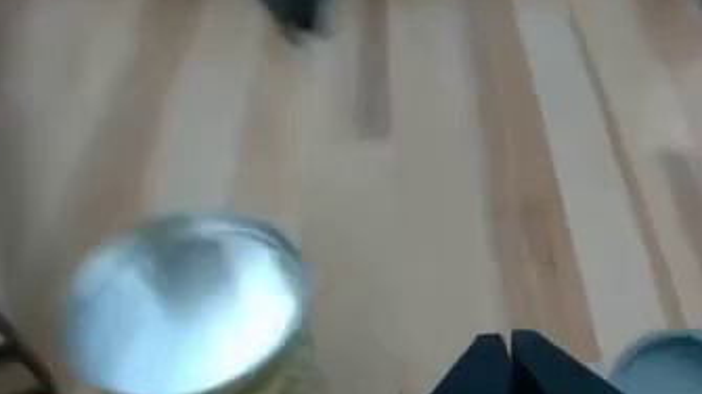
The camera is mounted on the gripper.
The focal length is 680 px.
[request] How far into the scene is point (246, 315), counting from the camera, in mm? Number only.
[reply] 183
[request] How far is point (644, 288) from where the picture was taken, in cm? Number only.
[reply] 30
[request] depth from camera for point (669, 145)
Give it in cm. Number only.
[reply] 36
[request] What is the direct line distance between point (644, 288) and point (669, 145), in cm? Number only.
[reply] 10
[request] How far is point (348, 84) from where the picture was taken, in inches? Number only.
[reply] 16
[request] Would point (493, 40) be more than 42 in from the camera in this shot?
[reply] no
